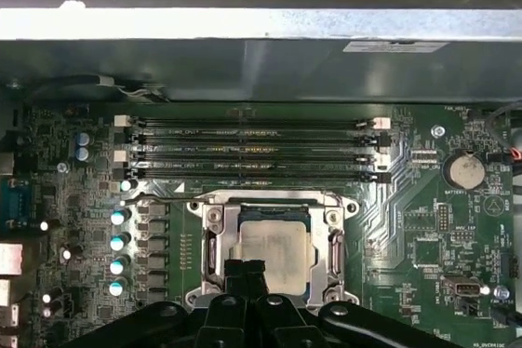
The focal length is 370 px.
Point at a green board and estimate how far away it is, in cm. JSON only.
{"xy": [410, 215], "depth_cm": 21.9}
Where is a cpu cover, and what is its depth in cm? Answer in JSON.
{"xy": [333, 254], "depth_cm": 21.3}
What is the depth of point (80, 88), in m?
0.199
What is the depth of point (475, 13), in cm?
7.5
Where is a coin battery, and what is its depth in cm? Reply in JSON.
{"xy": [463, 170], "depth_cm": 21.3}
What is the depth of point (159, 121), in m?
0.225
